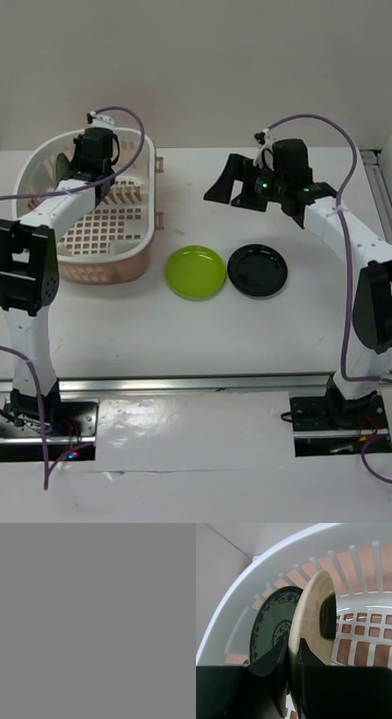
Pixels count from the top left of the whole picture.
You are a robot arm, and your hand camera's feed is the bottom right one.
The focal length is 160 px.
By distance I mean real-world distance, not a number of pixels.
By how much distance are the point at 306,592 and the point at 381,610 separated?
0.17 meters

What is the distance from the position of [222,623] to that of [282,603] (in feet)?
0.27

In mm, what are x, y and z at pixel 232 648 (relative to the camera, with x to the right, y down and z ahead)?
(-86, 39, 226)

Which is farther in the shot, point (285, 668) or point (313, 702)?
point (285, 668)

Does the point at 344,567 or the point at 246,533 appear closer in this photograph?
the point at 344,567

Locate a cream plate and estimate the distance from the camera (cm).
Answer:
(310, 617), 15.1 cm

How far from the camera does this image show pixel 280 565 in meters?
0.19

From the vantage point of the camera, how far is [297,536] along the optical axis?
161mm

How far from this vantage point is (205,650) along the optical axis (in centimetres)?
20.3

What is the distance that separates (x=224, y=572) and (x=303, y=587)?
285 millimetres

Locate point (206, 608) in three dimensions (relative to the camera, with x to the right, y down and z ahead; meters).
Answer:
(-0.212, -0.029, 0.395)

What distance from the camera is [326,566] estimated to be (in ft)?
0.62

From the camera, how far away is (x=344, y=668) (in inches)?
1.33

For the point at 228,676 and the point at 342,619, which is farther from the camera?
the point at 342,619

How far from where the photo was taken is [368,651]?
0.21m

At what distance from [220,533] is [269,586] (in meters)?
0.29

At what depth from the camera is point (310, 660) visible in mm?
88

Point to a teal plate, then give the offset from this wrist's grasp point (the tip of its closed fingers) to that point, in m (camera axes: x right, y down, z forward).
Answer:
(269, 625), offset (-0.030, -0.012, 0.051)

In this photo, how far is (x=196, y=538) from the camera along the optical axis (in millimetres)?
361
